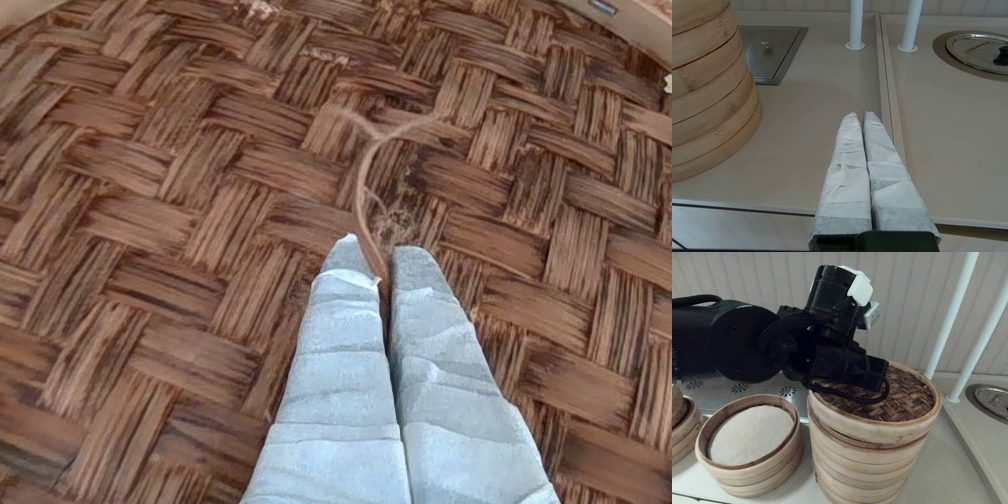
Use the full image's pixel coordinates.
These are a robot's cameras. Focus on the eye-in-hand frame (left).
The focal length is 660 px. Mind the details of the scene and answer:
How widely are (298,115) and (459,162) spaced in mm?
44

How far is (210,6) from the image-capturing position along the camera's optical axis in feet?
0.621

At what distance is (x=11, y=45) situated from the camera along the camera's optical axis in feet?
0.581

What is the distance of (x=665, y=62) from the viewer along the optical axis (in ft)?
0.635

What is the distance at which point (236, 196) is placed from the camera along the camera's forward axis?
160mm

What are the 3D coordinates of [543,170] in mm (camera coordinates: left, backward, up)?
(-53, -172, 21)

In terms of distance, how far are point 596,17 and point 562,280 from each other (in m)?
0.089

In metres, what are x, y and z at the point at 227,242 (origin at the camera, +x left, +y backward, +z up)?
(0.026, -0.155, 0.002)

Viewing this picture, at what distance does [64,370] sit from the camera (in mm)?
138

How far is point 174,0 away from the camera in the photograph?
18.9cm

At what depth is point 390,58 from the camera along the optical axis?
18.5 centimetres

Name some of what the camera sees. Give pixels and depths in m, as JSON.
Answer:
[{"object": "lid", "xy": [79, 321], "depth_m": 0.143}]

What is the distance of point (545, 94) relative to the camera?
0.605ft

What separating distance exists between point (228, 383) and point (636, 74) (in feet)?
0.471

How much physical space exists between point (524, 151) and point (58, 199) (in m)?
0.118
